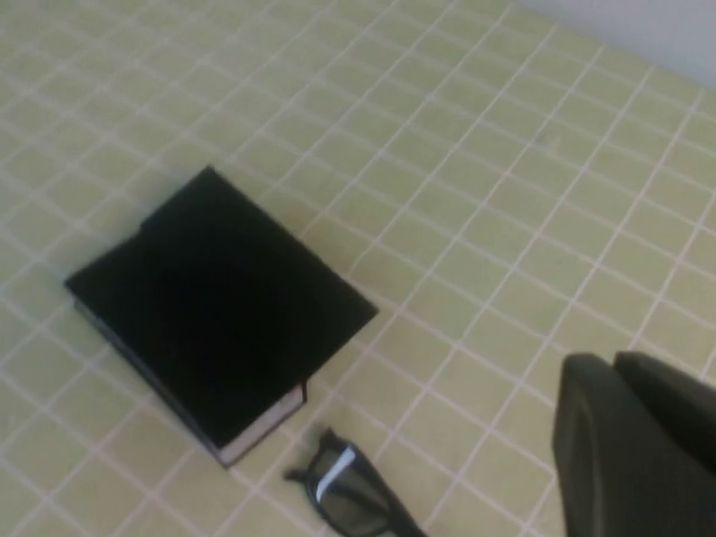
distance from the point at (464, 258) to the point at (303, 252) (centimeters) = 13.3
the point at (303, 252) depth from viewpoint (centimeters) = 45.8
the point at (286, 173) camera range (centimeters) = 56.3
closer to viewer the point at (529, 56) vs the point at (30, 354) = point at (30, 354)
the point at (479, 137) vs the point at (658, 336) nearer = point at (658, 336)
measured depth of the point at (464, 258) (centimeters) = 51.8
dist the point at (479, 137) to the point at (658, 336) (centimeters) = 22.3
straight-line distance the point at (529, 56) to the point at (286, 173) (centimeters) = 26.9
